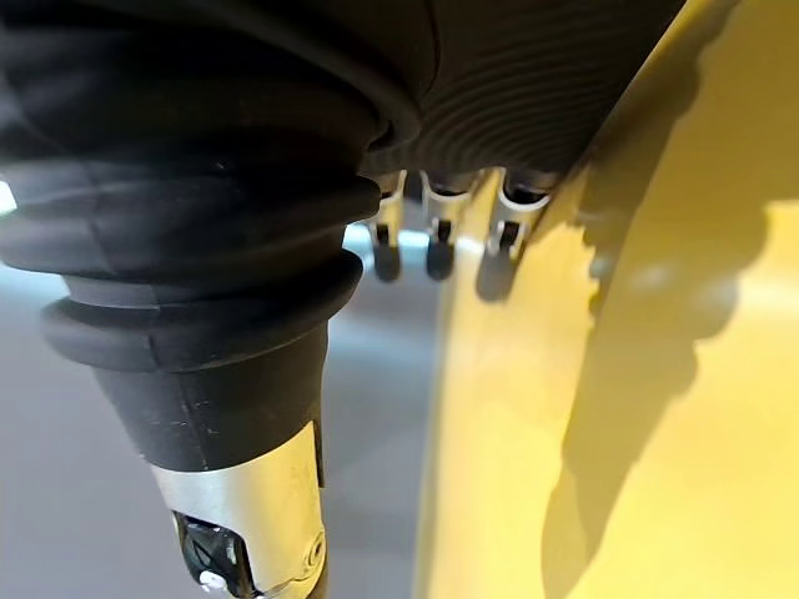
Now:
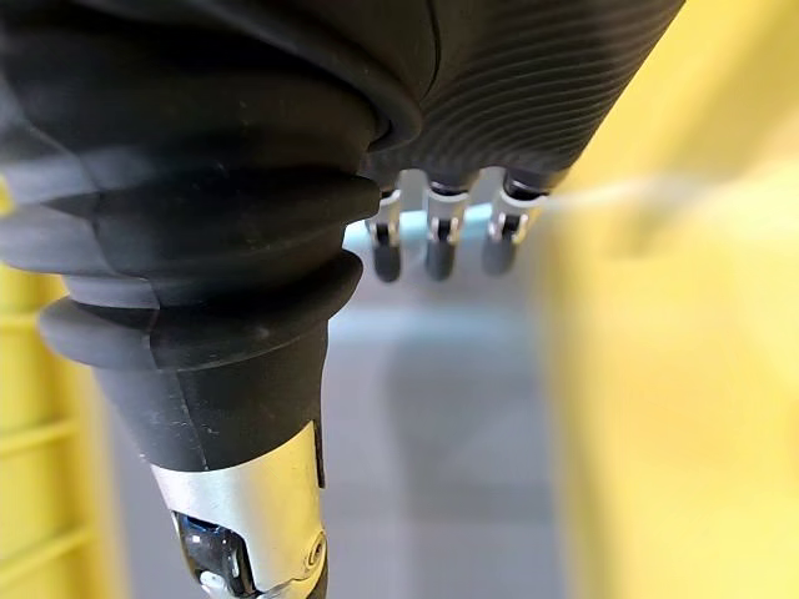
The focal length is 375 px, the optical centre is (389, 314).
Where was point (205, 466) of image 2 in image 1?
on the gripper
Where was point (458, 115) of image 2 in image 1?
on the gripper
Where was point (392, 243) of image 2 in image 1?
on the gripper
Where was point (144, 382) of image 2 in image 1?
on the gripper
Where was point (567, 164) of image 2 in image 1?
on the gripper
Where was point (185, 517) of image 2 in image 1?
on the gripper
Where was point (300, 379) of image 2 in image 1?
on the gripper
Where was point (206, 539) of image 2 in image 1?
on the gripper
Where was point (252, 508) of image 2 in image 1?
on the gripper
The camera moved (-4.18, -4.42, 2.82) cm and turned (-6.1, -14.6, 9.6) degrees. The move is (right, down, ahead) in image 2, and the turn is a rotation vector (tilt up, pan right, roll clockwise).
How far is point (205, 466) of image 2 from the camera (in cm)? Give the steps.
Same point in image 1: it moves with the camera, so can't triangulate
Estimated depth ≈ 7.2 cm
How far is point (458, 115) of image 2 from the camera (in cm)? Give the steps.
Same point in image 1: it moves with the camera, so can't triangulate
Estimated depth ≈ 7.0 cm
